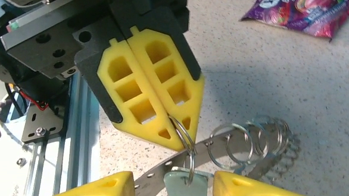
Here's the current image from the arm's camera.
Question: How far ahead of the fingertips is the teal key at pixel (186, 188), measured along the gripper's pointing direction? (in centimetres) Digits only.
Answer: 1.7

